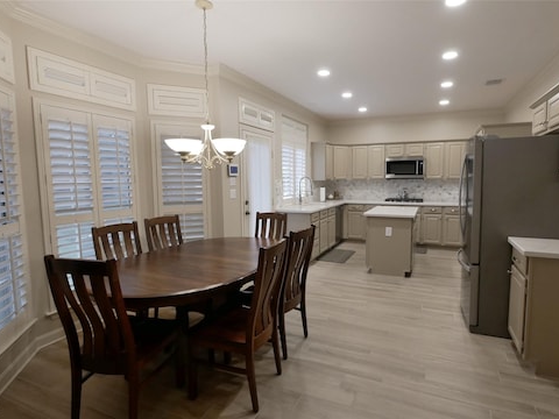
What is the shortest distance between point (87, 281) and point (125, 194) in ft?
5.45

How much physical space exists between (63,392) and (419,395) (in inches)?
96.6

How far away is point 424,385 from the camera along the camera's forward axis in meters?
2.14

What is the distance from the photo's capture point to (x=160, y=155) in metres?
3.85

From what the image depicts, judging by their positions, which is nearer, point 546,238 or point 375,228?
point 546,238

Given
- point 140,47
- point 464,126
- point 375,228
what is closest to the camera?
point 140,47

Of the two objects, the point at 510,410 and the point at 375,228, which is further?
the point at 375,228

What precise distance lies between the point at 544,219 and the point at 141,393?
3.39m

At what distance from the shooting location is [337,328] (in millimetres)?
3023

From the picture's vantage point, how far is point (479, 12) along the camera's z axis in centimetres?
243

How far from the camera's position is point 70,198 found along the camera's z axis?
3132 millimetres

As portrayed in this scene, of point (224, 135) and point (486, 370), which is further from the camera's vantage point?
point (224, 135)

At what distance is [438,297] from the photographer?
3672 millimetres

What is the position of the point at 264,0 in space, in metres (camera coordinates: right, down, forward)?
(-0.10, -1.60, 2.44)

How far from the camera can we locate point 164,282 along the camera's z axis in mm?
2080

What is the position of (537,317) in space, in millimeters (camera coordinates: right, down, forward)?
(1896, 791, 2130)

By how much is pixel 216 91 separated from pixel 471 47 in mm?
2878

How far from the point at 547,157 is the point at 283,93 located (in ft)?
12.3

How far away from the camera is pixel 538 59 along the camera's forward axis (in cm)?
334

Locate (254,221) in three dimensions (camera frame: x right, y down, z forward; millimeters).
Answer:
(-346, 182, 4745)

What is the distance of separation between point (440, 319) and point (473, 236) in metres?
0.97

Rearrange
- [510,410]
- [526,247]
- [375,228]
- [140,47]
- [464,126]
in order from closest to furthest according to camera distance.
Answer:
1. [510,410]
2. [526,247]
3. [140,47]
4. [375,228]
5. [464,126]

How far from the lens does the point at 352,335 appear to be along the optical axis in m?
2.88
